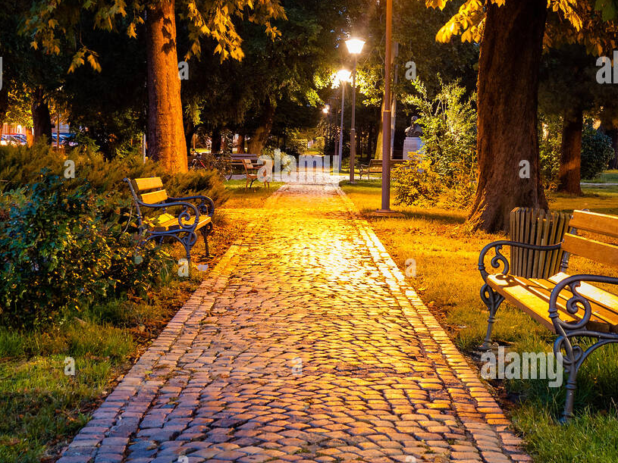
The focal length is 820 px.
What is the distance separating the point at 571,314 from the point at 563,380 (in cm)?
63

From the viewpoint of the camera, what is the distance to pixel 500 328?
721 cm

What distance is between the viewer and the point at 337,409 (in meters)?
4.94

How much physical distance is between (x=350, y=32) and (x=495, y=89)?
20.1m

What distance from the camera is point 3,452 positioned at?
13.3 feet

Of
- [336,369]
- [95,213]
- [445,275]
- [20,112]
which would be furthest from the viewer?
[20,112]

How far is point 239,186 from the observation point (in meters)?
31.6

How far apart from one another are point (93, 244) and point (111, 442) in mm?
3032

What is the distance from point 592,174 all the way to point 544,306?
126 feet

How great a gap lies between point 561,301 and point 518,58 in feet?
30.0

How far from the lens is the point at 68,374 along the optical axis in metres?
5.50

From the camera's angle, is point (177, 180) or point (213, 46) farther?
point (213, 46)

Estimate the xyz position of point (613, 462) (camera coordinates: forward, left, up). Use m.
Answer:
(4.00, -1.46, -1.11)

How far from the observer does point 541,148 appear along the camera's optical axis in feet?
87.0

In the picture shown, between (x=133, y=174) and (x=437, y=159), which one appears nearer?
(x=133, y=174)

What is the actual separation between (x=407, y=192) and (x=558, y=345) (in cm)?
1560

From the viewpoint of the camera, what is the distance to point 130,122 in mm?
33030

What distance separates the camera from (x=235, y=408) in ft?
16.2

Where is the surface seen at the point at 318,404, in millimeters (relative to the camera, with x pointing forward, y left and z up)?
(5042, -55, -1049)

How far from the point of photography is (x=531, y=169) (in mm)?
14338

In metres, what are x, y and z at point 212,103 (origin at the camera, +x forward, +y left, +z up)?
(31.58, 3.72, 4.95)

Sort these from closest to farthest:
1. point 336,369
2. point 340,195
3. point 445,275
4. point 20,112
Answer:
point 336,369
point 445,275
point 340,195
point 20,112
